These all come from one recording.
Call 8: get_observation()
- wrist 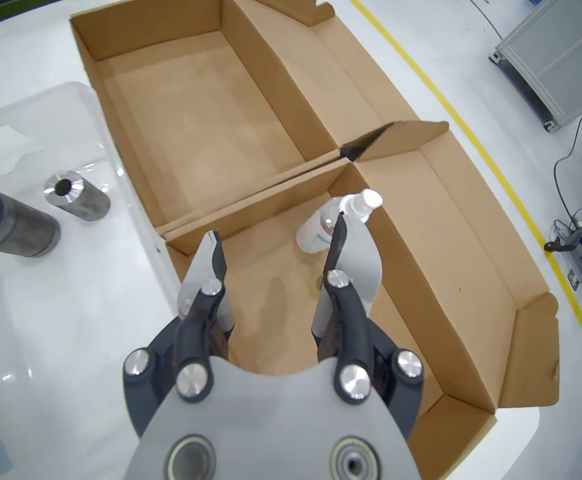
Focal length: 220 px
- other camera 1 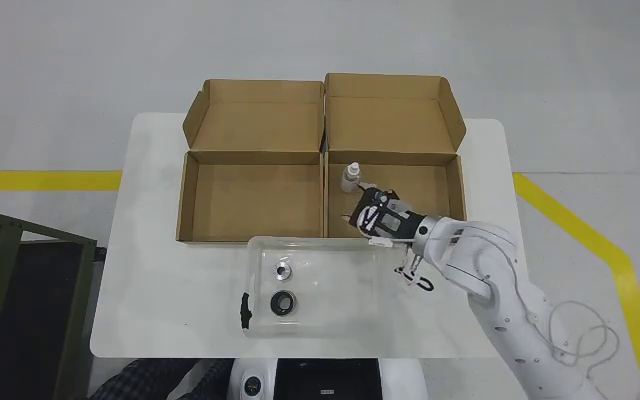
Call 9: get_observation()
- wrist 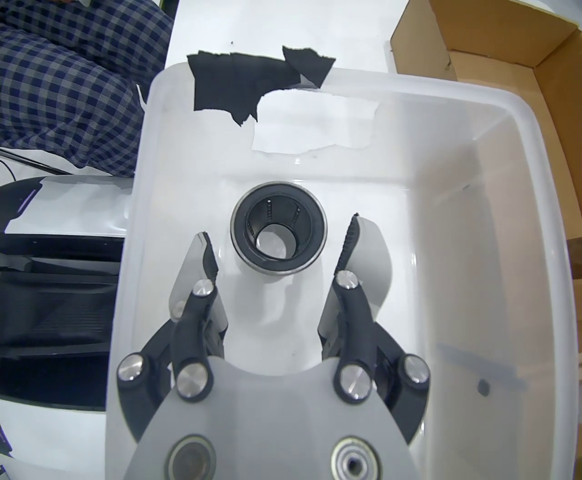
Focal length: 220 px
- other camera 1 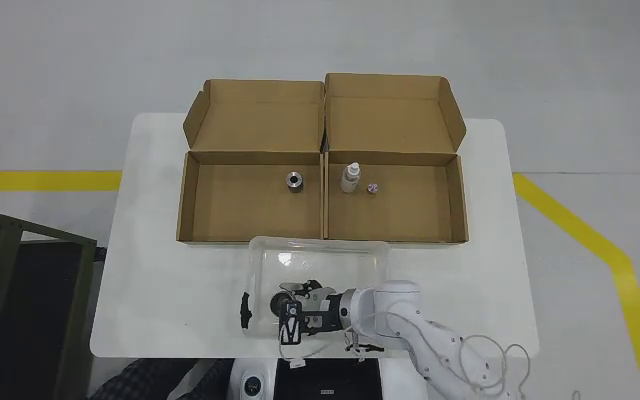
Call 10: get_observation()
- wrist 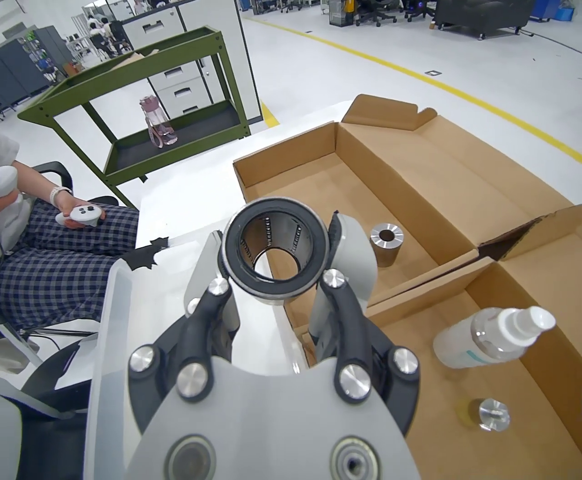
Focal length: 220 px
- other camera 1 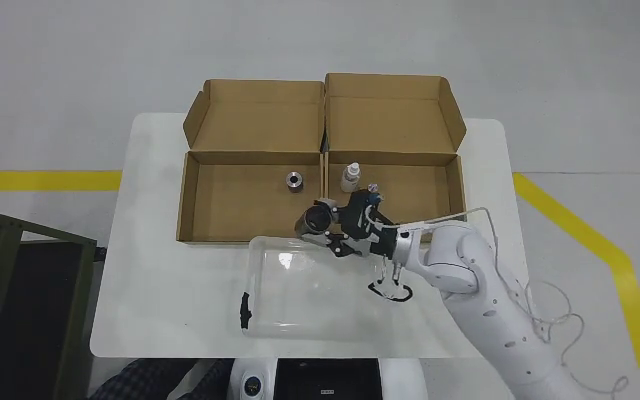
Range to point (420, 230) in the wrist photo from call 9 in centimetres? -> Close to 18.2 cm.
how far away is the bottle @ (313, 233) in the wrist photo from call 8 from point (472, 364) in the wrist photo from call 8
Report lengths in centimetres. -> My estimate is 22.1 cm.
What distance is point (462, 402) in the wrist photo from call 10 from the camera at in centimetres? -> Looks like 19.6 cm.
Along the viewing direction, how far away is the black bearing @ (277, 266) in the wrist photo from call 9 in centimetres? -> 11.1 cm, roughly.
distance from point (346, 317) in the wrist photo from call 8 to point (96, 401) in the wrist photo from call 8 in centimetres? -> Best guess: 28.5 cm.
